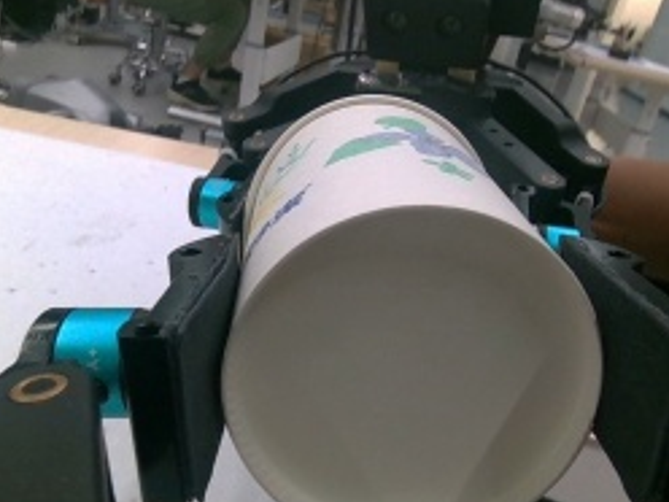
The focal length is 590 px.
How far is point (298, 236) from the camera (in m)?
0.079
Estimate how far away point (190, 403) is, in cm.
7.7
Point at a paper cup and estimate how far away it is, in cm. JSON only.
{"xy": [411, 365], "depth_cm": 8.1}
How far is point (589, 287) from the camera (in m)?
0.094
